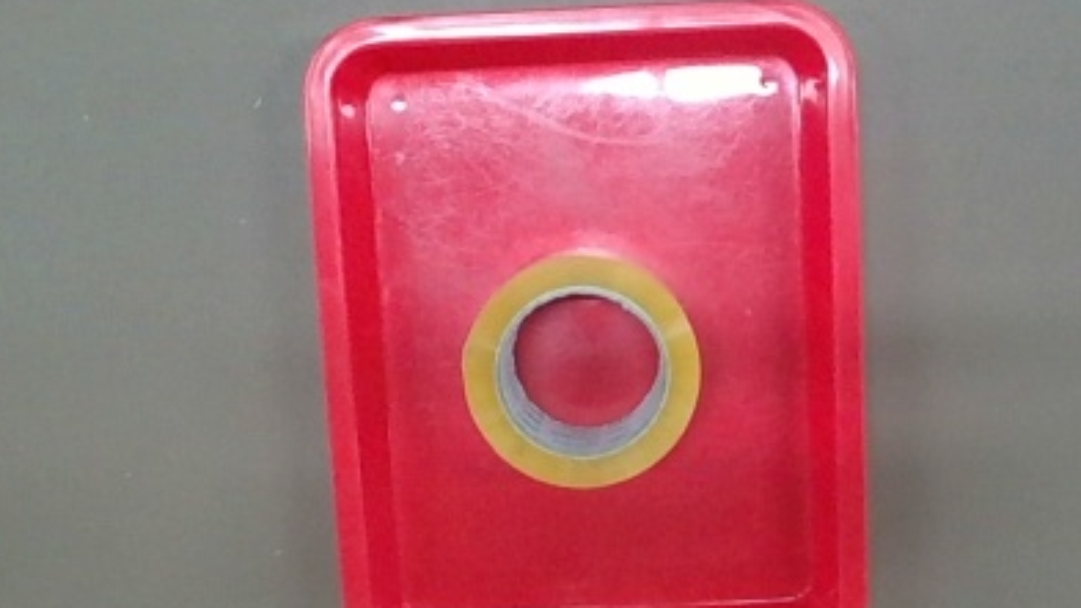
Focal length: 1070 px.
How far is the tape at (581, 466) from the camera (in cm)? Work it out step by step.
Physical size ≈ 11.3 cm
Edges: (463, 371), (700, 371)
Apparent size = 700 - 463 = 237 px
Distance = focal length * physical size / apparent size = 1070 * 11.3 / 237 = 51.0 cm
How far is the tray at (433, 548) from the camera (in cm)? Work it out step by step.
Physical size ≈ 26.6 cm
Edges: (322, 354), (863, 330)
Apparent size = sqrt((863 - 322)^2 + (354 - 330)^2) = 542 px
Distance = focal length * physical size / apparent size = 1070 * 26.6 / 542 = 52.5 cm
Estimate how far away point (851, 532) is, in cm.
53.3
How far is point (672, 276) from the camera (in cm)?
54.9
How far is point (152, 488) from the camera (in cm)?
56.2
